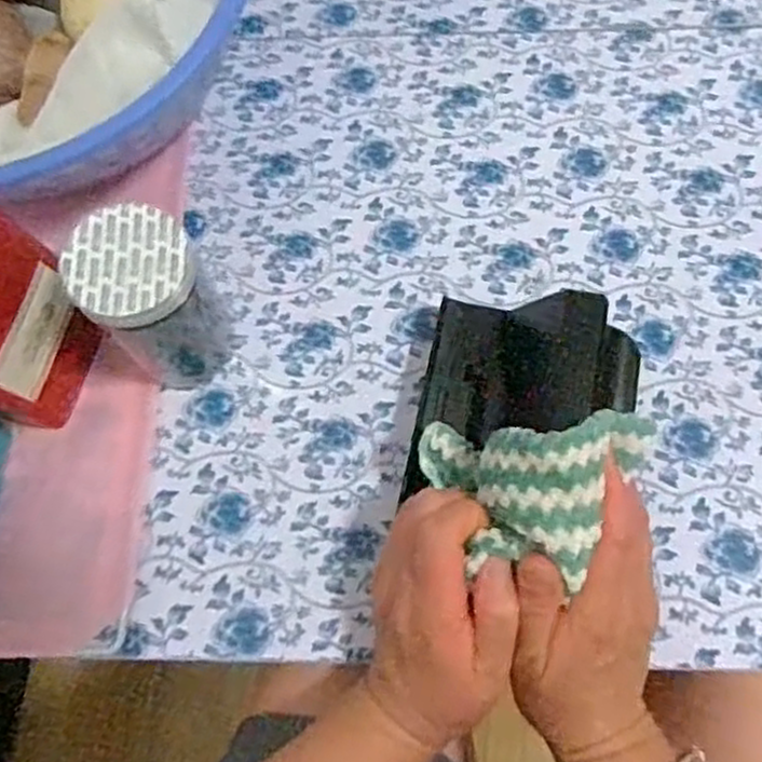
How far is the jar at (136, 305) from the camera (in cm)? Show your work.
Opposite edges: (80, 221), (229, 357)
Real span: about 10.4 cm
Span in pixels = sqrt((229 - 80)^2 + (357 - 221)^2) = 202 px
Focal length: about 770 px
Distance from the camera = focal length * real span / span in pixels = 770 * 10.4 / 202 = 39.6 cm
